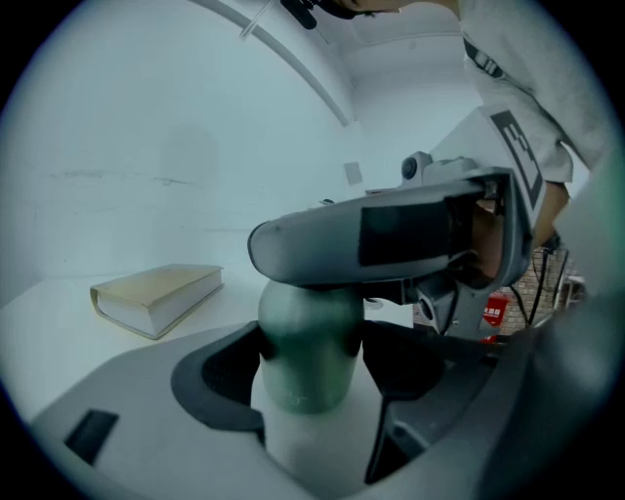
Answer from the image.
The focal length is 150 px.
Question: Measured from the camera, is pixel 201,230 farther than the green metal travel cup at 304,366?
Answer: Yes

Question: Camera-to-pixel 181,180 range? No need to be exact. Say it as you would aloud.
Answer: Fourteen inches

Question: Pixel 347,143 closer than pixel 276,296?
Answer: No

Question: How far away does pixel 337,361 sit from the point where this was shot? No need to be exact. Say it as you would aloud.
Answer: Three inches

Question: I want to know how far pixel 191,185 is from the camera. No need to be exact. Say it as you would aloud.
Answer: Fifteen inches

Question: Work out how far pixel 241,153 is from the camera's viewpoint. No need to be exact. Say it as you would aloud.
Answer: Twenty-one inches

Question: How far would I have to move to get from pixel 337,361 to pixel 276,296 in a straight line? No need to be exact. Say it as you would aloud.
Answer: Two inches

